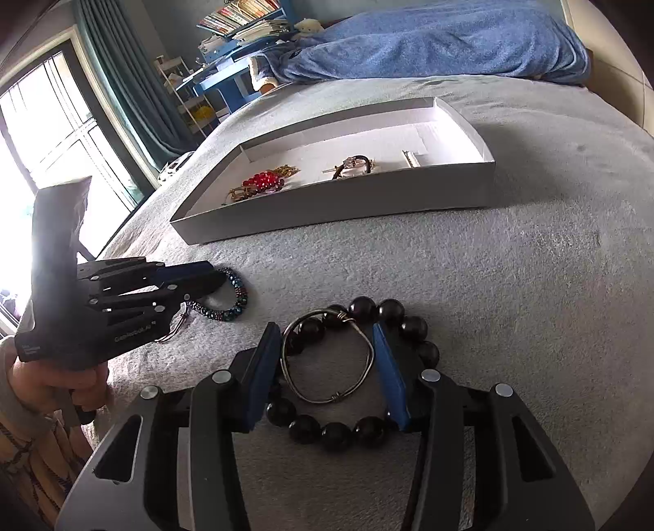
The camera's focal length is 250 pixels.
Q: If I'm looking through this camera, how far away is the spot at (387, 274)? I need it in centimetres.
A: Roughly 14.4 centimetres.
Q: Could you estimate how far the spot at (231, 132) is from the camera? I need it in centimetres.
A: About 56.8 centimetres.
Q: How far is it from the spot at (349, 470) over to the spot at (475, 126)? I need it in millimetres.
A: Close to 365 millimetres.
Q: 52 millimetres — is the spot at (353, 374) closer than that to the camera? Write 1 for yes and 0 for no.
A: 0
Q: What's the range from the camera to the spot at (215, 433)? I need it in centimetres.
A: The camera is 5.0 centimetres from the spot at (215, 433).
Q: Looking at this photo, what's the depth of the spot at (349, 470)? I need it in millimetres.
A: Estimated at 80 millimetres.
